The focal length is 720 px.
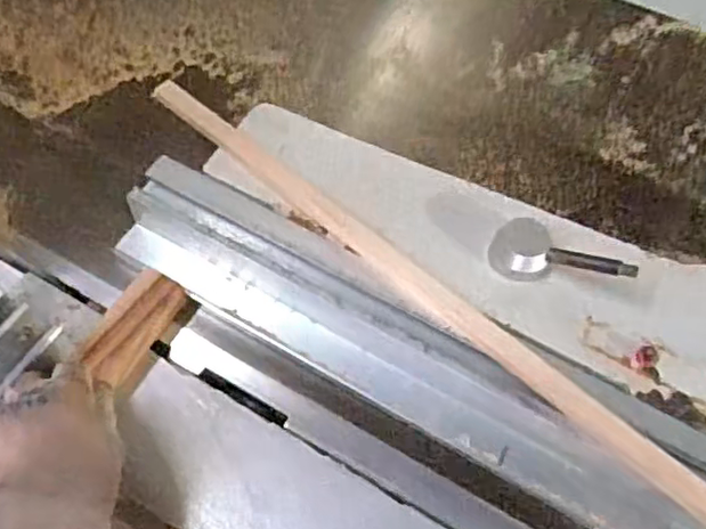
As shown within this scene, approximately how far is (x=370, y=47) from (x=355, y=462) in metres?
0.447

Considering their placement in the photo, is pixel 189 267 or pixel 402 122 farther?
pixel 402 122

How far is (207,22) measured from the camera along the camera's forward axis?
78.5cm

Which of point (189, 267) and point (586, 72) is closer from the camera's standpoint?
point (189, 267)

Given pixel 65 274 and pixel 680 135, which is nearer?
pixel 65 274

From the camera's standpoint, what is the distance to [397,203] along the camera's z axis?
62.1cm

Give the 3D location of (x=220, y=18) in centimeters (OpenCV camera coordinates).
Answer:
(-14.4, -26.4, 78.8)

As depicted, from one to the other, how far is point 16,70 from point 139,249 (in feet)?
0.902

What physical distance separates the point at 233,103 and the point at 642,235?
0.409m

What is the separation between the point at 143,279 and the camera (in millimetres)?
581

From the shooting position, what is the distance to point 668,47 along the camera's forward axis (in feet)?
2.540

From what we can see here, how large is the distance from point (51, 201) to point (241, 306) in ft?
0.699

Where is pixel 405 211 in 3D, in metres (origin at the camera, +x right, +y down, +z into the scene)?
(0.044, -0.044, 0.616)

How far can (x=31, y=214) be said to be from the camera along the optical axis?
0.647 metres

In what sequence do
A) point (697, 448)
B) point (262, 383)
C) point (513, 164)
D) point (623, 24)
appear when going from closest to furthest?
1. point (697, 448)
2. point (262, 383)
3. point (513, 164)
4. point (623, 24)

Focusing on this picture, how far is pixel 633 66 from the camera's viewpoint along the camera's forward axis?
76.2cm

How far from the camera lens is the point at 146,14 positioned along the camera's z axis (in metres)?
0.795

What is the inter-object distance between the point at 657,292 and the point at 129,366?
42.0 centimetres

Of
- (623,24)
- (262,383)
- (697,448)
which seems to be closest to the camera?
(697,448)

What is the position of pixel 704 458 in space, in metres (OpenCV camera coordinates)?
(0.245, 0.137, 0.504)

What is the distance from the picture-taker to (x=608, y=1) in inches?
32.44

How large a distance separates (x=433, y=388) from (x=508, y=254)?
0.122 metres

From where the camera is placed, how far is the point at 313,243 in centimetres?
58.3
